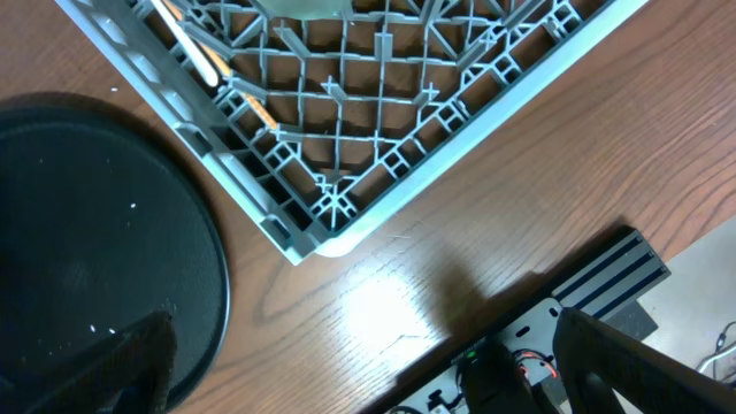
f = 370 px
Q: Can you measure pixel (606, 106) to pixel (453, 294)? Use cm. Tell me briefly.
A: That's roughly 23.9cm.
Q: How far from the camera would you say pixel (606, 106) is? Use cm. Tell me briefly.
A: About 35.6cm.
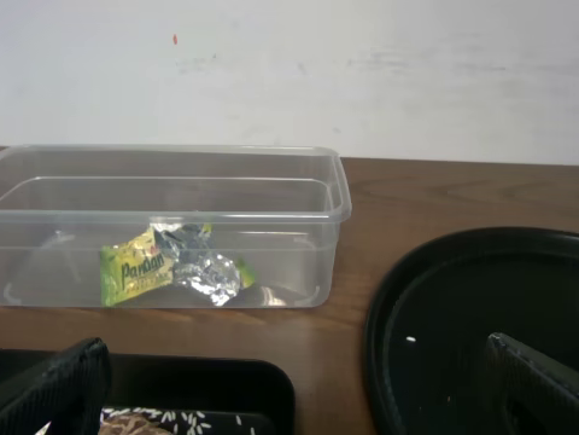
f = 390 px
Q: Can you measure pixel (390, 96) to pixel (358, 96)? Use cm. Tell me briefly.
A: That's roughly 4.5cm.
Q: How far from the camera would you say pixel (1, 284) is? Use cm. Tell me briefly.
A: About 32.0cm.
